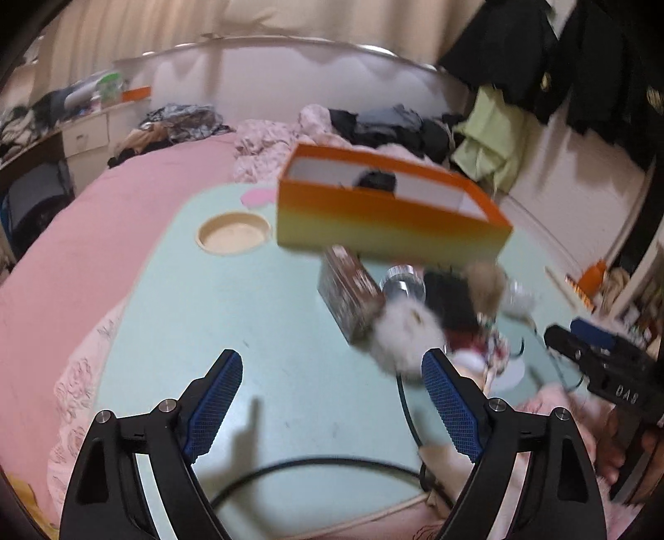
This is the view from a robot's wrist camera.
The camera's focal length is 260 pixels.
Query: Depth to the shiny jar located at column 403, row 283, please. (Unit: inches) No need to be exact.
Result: 7 inches
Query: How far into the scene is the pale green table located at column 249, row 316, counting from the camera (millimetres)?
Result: 172 millimetres
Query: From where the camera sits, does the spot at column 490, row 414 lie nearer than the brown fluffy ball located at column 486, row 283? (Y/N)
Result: Y
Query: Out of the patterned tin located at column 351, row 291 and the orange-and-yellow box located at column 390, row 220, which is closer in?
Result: the patterned tin
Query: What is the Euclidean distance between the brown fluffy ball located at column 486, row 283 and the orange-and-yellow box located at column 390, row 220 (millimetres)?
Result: 94 millimetres
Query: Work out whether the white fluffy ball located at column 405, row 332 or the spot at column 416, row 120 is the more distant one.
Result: the spot at column 416, row 120
